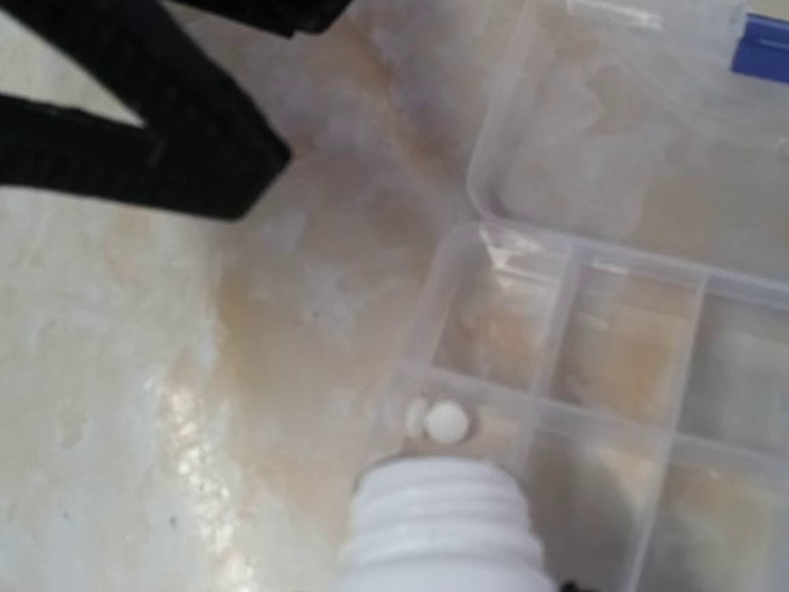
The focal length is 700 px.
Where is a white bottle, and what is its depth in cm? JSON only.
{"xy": [439, 524], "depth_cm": 8.6}
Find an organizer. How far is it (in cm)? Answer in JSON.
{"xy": [670, 379], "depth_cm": 13.6}
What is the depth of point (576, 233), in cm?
15.4
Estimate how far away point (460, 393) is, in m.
0.14
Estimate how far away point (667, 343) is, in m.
0.14
